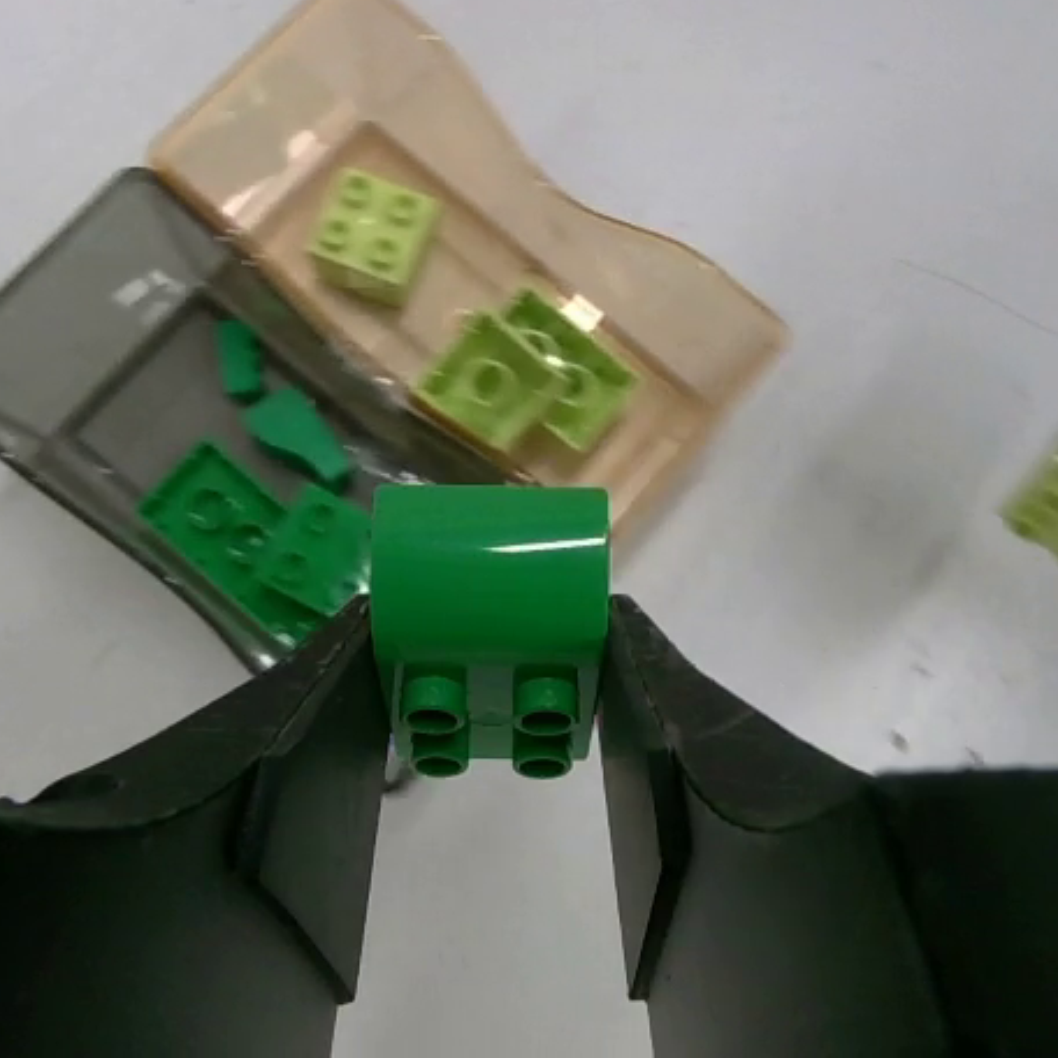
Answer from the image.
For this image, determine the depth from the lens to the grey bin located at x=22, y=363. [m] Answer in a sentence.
The grey bin located at x=22, y=363 is at a depth of 0.248 meters.
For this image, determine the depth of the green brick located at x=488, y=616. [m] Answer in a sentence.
The green brick located at x=488, y=616 is at a depth of 0.124 meters.
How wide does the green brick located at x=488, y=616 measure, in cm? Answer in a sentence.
The green brick located at x=488, y=616 has a width of 3.2 centimeters.
